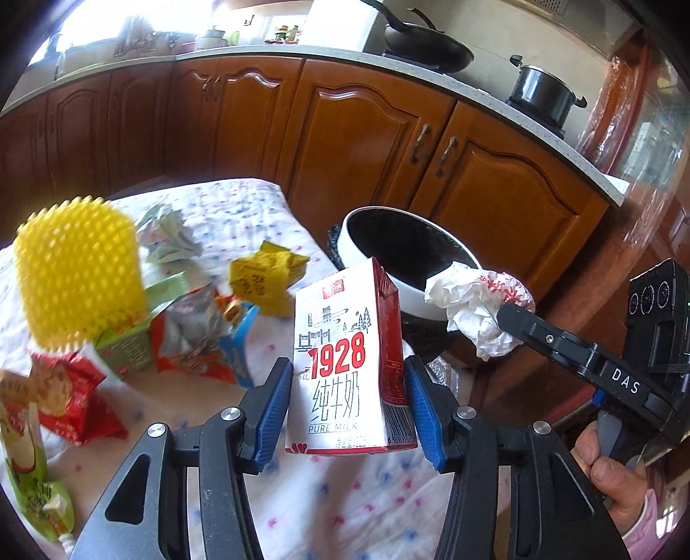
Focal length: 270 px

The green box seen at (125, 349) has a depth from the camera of 149 mm.
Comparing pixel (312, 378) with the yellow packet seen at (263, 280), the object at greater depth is the yellow packet seen at (263, 280).
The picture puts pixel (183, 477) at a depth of 57 mm.
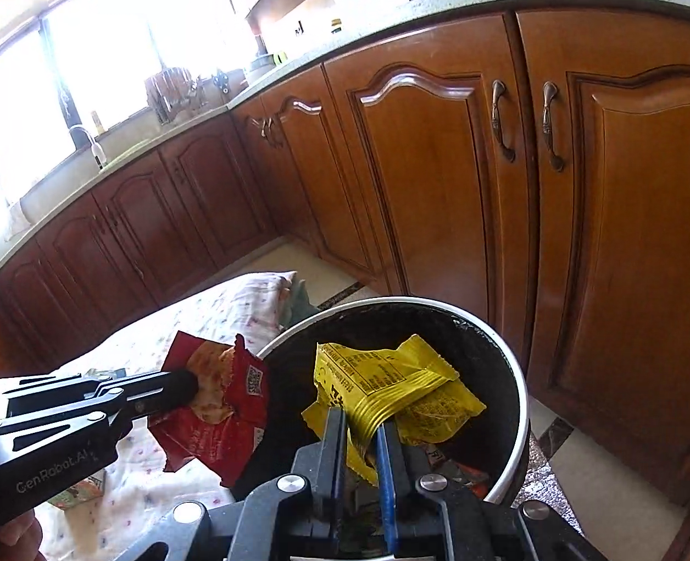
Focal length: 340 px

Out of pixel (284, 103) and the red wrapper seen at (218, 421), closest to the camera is the red wrapper seen at (218, 421).
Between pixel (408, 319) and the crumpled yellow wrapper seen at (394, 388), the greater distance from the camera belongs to pixel (408, 319).
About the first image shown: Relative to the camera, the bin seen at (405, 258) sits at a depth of 465 mm.
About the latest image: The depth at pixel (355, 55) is 533 mm.
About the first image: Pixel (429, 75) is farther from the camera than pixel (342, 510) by 348 mm.
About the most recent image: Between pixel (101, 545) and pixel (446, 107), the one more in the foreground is pixel (101, 545).
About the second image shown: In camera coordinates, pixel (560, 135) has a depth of 314 mm.
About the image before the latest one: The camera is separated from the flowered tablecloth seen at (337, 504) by 147 mm.
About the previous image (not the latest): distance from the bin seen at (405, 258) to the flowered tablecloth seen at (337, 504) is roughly 396 mm
